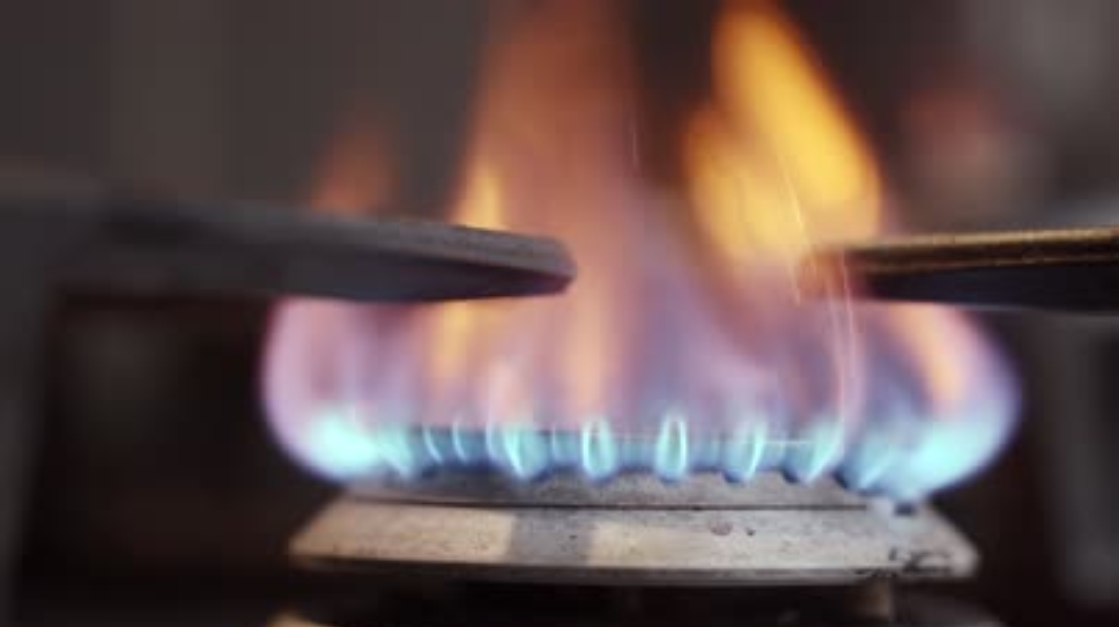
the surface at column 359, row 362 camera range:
12.8 inches
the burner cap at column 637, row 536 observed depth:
11.2 inches
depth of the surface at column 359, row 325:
12.9 inches
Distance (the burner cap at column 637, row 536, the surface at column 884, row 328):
2.6 inches
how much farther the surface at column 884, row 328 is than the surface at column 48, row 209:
4.5 inches
